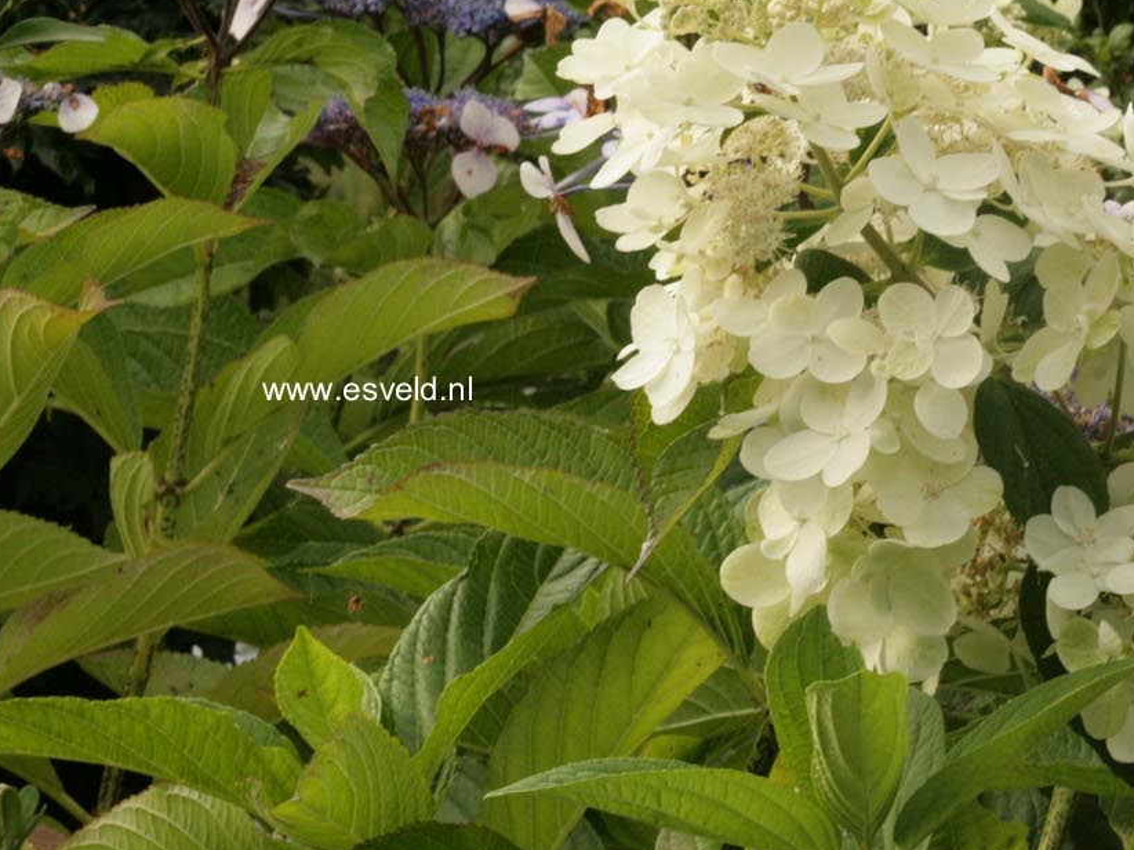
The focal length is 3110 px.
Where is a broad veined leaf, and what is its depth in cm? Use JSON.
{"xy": [530, 496], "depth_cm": 86.7}
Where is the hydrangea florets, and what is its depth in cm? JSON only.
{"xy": [904, 198], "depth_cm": 79.3}
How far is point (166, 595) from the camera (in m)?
1.009
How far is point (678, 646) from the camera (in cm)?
88.7
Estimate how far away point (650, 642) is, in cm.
88.4
